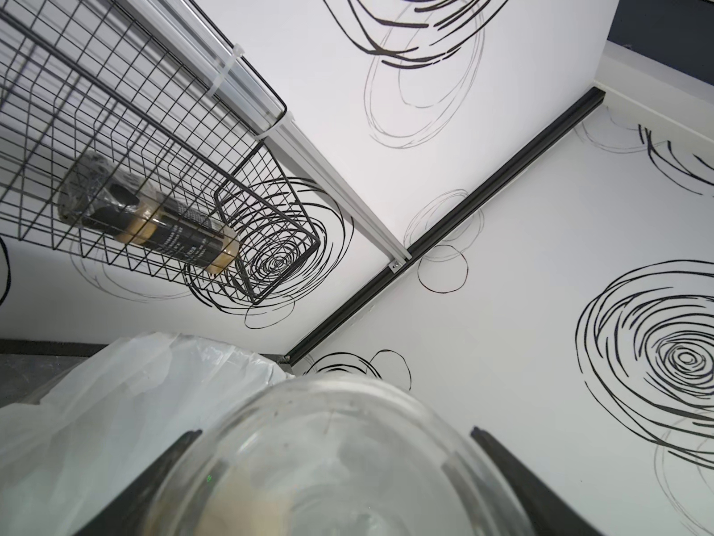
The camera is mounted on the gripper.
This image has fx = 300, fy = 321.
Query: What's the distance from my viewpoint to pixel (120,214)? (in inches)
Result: 6.4
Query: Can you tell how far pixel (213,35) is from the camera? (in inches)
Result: 9.4
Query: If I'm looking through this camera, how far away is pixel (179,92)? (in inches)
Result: 10.2
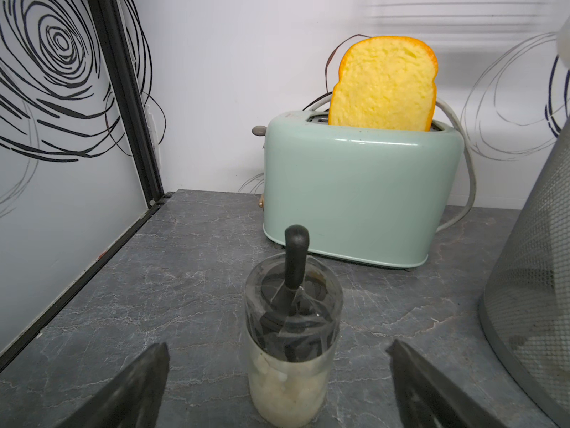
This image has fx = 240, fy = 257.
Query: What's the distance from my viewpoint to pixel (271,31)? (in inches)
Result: 15.9
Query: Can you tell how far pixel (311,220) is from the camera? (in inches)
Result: 11.9
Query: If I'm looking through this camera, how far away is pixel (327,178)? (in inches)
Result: 10.7
